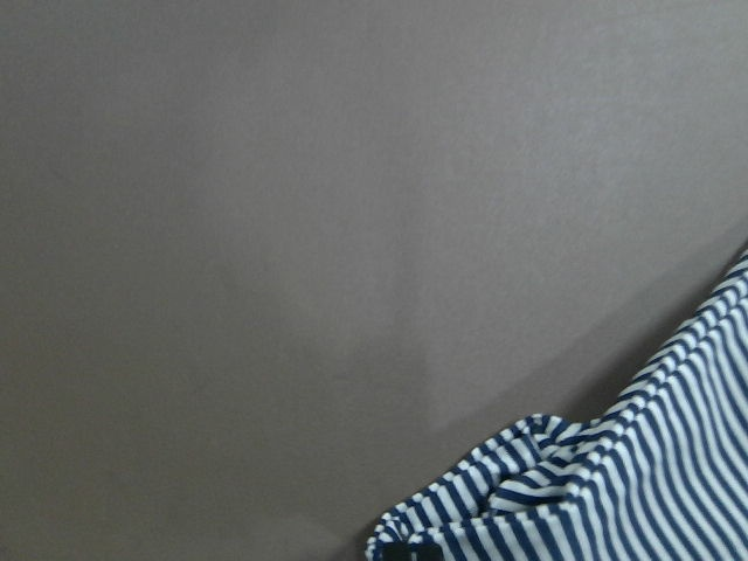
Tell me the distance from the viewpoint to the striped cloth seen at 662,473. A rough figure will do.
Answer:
That's 0.18 m.
